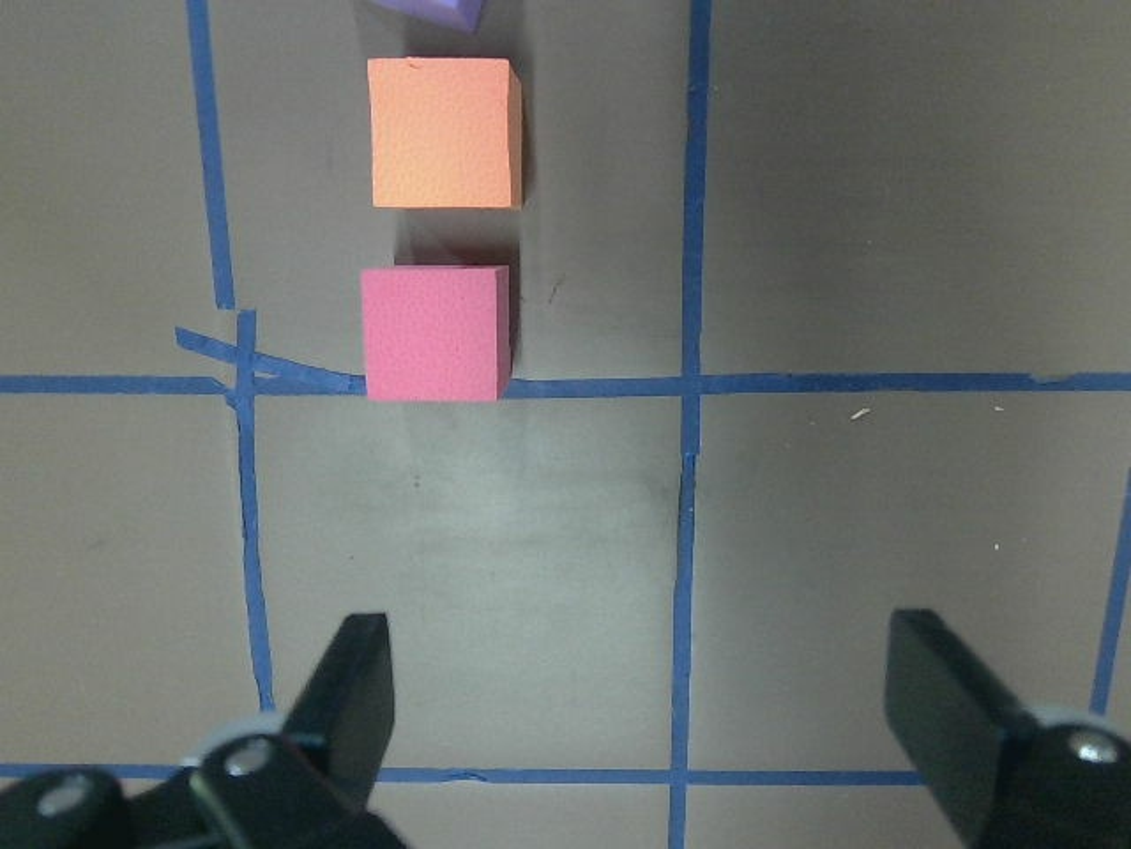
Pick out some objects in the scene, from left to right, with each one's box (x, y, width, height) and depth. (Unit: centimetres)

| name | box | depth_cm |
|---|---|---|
| pink cube | [361, 265, 150, 137] | 37.1 |
| orange cube | [368, 58, 153, 151] | 34.7 |

